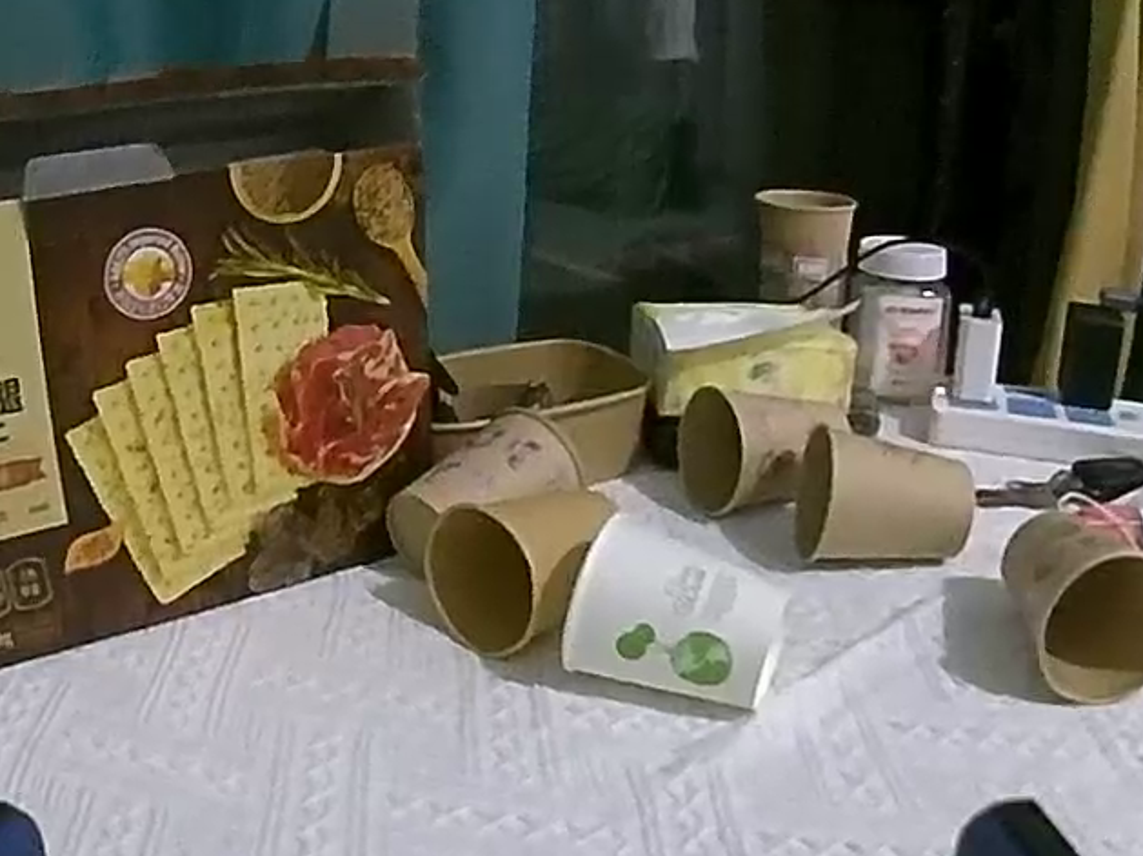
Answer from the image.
Is it a mistake to try to cover the brown cup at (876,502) with a cloth cut exactly to the outline of the cracker box at (79,362)? no
Is the cracker box at (79,362) less or more of a hazard to an arm working on the left side of the view than to one on the right? more
Standing equally far from each, which of the brown cup or the cracker box at (79,362) would call for the shorter focal length to fill the shot? the cracker box
